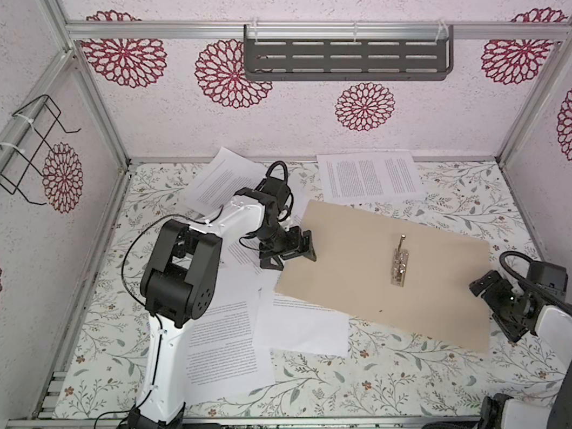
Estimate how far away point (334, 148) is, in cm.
125.9
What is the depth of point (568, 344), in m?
0.54
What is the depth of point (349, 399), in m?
0.81
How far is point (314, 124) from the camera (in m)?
1.19
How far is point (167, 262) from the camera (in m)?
0.58
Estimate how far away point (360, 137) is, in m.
1.24
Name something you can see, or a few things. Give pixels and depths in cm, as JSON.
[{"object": "white printed sheet", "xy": [384, 178], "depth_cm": 119.5}]
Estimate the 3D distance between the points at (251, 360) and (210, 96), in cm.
69.0
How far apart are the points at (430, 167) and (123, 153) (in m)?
0.94
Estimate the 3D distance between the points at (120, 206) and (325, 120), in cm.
63.9
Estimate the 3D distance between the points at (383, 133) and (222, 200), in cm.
52.2
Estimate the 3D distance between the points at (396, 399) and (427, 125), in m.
0.76
